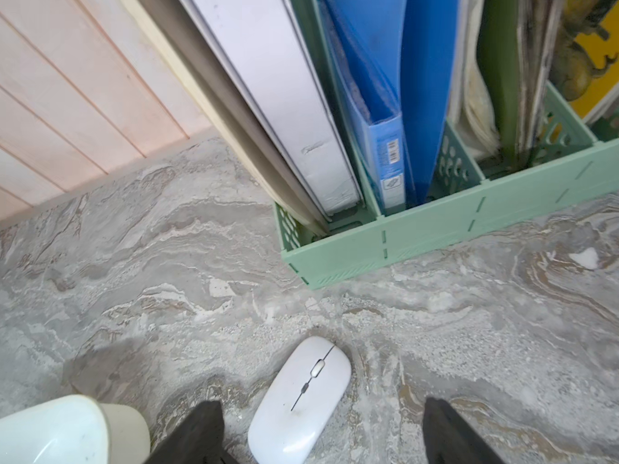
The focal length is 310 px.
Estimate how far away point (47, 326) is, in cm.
39.0
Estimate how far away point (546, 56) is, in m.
0.196
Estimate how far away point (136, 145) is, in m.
0.454
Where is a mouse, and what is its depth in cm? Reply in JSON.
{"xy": [304, 394], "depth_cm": 26.5}
